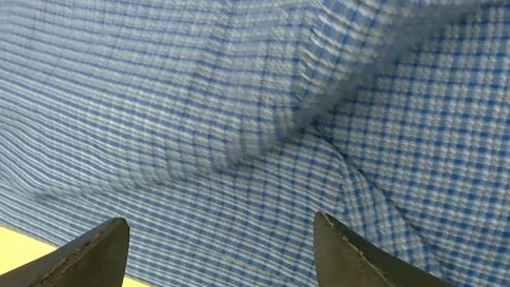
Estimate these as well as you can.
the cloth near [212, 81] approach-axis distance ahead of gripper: 12cm
